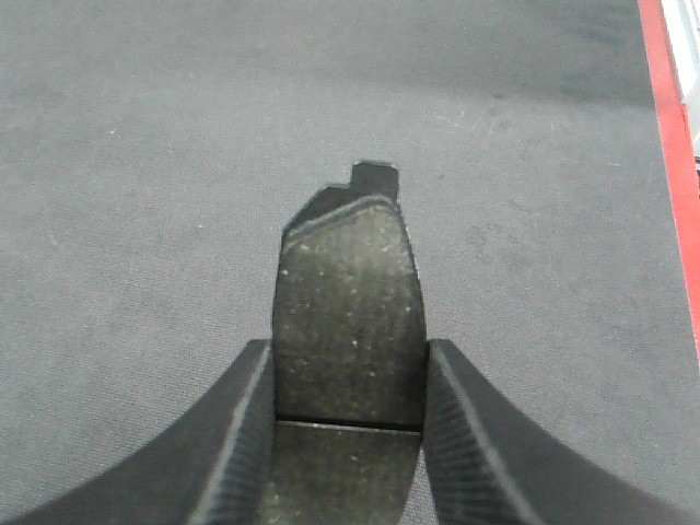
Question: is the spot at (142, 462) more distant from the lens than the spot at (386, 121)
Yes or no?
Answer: No.

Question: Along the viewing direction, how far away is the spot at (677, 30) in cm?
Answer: 71.5 cm.

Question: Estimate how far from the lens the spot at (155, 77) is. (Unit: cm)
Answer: 64.9 cm.

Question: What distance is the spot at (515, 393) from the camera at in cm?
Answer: 41.5 cm.

